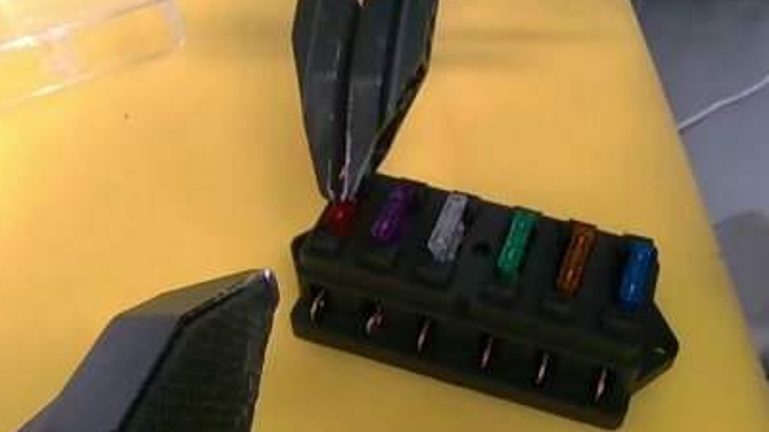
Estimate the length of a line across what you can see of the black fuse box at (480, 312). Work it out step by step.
True span: about 4.8 cm
Edge pixels: (460, 384), (510, 207)
Apparent span = sqrt((510 - 460)^2 + (384 - 207)^2) = 184 px
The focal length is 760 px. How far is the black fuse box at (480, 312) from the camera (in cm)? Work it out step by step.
Depth = focal length * true span / apparent span = 760 * 4.8 / 184 = 19.8 cm
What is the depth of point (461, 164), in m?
0.260
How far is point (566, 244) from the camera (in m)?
0.197
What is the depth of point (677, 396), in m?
0.208
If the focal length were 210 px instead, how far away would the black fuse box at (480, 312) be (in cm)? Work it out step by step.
Depth = focal length * true span / apparent span = 210 * 4.8 / 184 = 5.5 cm
